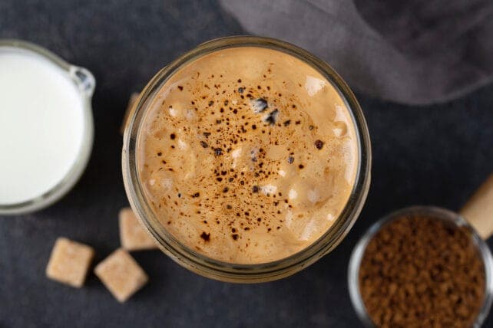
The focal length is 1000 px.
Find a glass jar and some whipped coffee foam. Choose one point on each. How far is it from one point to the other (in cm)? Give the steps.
Glass jar: at (235, 268), depth: about 32.7 cm
Whipped coffee foam: at (248, 154), depth: about 33.1 cm
Difference across the image: about 3.8 cm
Depth difference = 33.1 - 32.7 = 0.4 cm
Straight-line distance = sqrt(difference across the image^2 + depth difference^2) = sqrt(3.8^2 + 0.4^2) = 3.8 cm
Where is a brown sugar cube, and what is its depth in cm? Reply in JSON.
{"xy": [121, 274], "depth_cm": 41.6}
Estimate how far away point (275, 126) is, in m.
0.33
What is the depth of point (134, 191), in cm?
33.0
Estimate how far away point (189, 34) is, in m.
0.42
